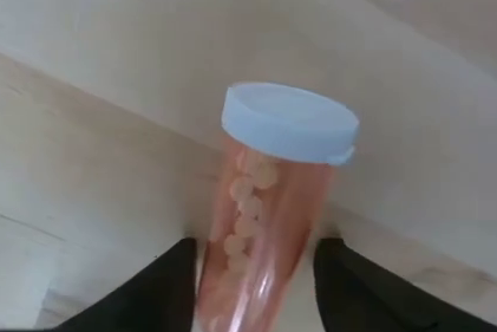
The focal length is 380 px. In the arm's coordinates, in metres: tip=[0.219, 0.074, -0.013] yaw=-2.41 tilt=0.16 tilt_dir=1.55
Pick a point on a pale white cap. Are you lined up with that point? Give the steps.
Pale white cap: pixel (289, 124)
Spot straight below the gripper: (253, 254)
Gap right in the picture ≈ 0.006 m
Gap up in the picture ≈ 0.042 m
Picture right, in the arm's axes = (cos(yaw), sin(yaw)) = (cos(-2.41), sin(-2.41)) = (-0.744, -0.668)
Picture up, in the arm's axes = (-sin(yaw), cos(yaw)) = (0.668, -0.744)
Move = gap right * picture right + gap up * picture up = 0.006 * (-0.744, -0.668) + 0.042 * (0.668, -0.744) = (0.024, -0.035) m
Target = tip + move = (0.219, 0.074) + (0.024, -0.035) = (0.243, 0.039) m
Length of the move = sqrt(0.024^2 + (-0.035)^2) = 0.042 m
Lined up (within 0.02 m)? 0.042 >= 0.02, so no
